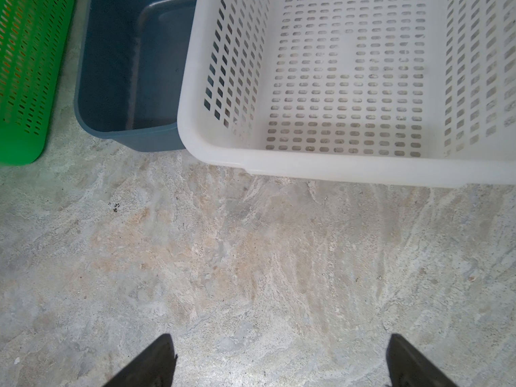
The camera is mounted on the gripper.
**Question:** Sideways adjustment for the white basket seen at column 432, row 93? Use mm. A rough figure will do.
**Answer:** right by 165 millimetres

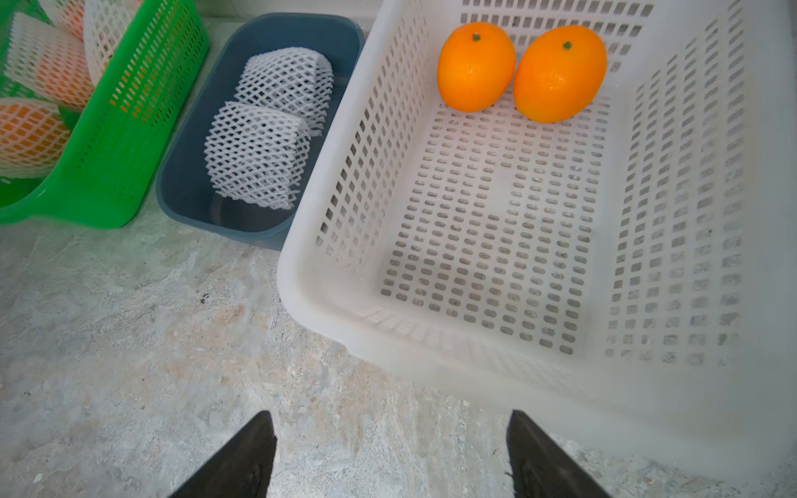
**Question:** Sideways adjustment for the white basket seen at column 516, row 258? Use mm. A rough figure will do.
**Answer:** right by 117 millimetres

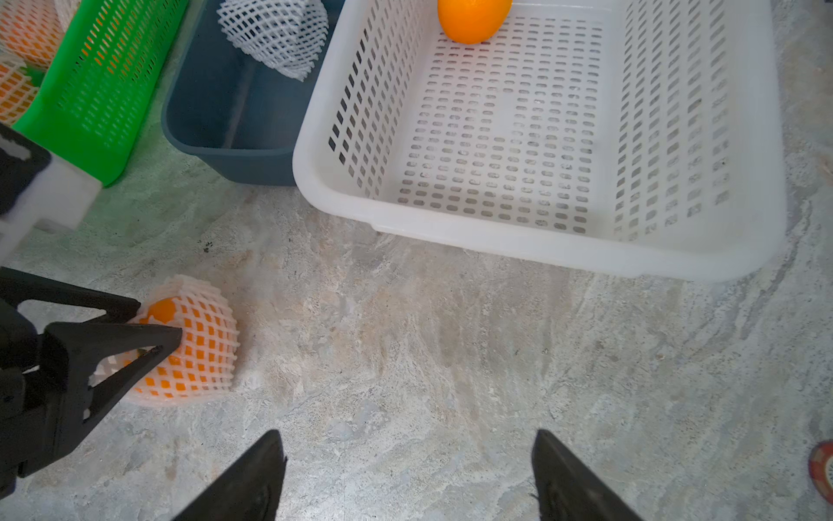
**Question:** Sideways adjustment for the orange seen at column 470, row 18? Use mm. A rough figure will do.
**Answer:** right by 63 millimetres

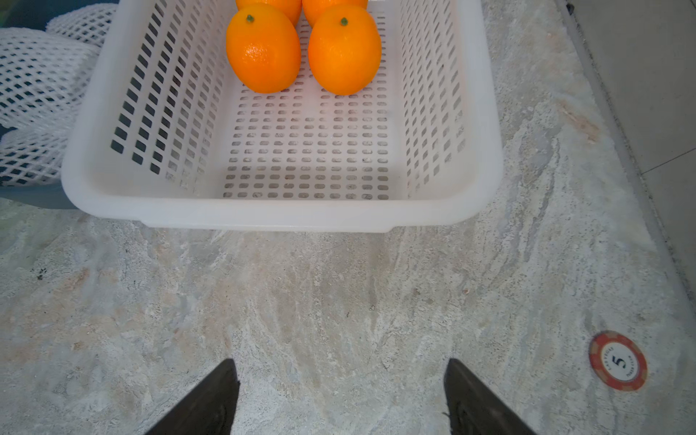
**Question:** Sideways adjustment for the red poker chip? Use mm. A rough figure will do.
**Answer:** right by 228 millimetres

